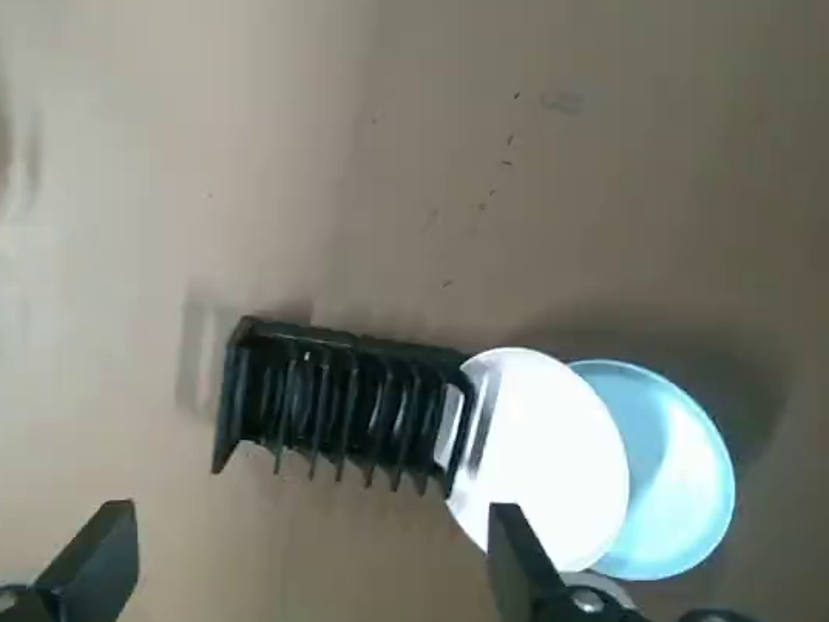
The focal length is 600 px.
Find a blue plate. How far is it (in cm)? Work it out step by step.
Location: (681, 474)
Endpoints: (647, 369), (669, 576)
Apparent size = sqrt((669 - 647)**2 + (576 - 369)**2) = 208 px
Real size ~ 16.5 cm
Distance from the camera = focal length * real size / apparent size = 600 * 16.5 / 208 = 47.6 cm
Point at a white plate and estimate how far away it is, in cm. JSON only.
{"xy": [544, 451], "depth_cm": 50.7}
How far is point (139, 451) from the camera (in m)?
0.582
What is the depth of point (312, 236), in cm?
53.3
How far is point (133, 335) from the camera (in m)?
0.555
